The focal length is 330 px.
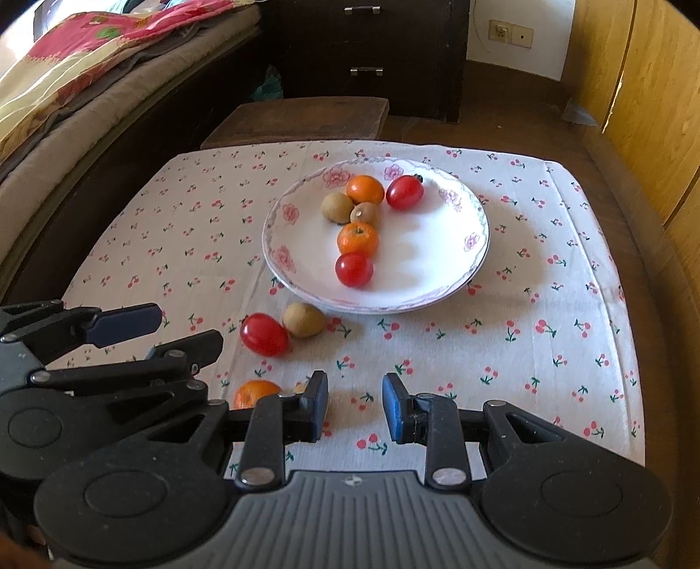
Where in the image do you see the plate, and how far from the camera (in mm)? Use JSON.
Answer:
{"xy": [475, 263], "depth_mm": 223}

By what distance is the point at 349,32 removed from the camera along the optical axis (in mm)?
658

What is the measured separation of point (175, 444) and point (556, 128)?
1.300 metres

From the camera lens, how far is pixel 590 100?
699 mm

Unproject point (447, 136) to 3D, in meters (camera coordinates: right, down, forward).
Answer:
(0.272, -0.484, 0.821)

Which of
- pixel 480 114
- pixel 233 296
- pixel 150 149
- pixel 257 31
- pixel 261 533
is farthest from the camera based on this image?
pixel 480 114

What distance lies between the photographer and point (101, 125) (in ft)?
1.023

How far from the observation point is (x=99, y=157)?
1.119 feet

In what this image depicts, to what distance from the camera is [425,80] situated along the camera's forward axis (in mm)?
759

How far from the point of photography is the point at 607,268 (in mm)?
245

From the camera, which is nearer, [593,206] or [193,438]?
[193,438]

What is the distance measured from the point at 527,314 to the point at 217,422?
23.4 cm

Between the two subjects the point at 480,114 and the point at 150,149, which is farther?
the point at 480,114

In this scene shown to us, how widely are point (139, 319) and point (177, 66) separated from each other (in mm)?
560

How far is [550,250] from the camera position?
264mm

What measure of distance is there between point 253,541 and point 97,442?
5.8 cm

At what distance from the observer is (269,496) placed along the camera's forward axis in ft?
0.166

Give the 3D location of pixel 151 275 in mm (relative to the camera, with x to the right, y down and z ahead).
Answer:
(-204, -29, 285)
